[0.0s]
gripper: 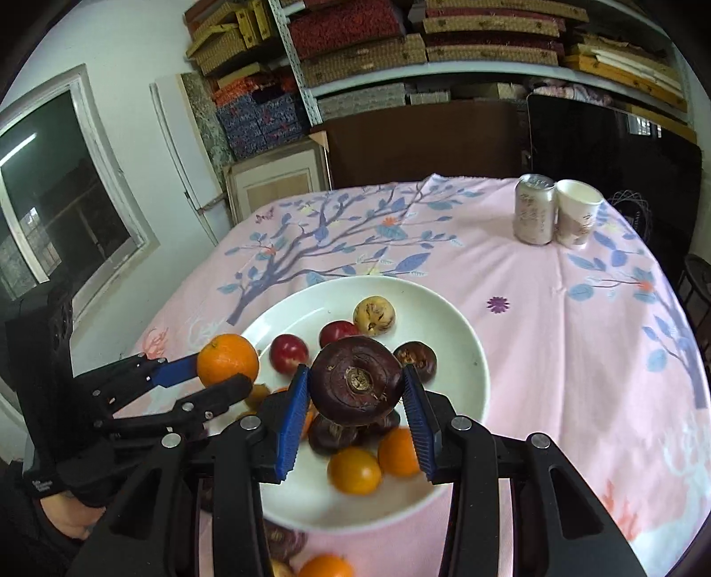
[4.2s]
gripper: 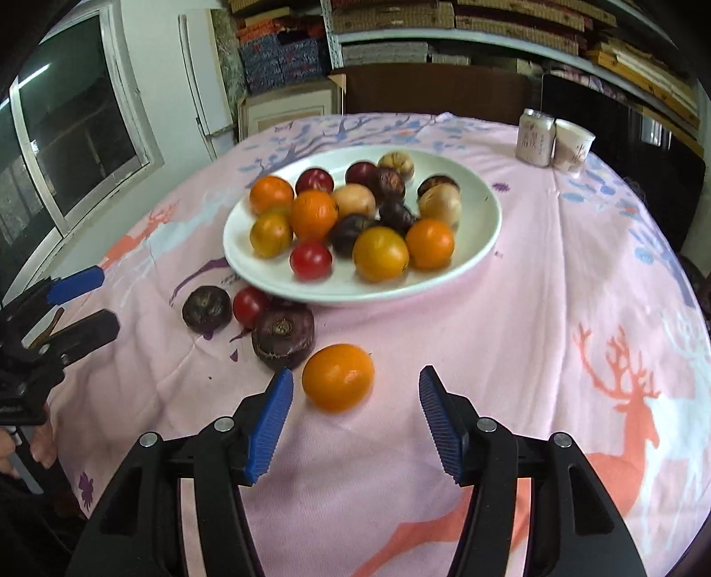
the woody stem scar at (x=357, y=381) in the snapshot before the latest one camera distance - 0.110 m.
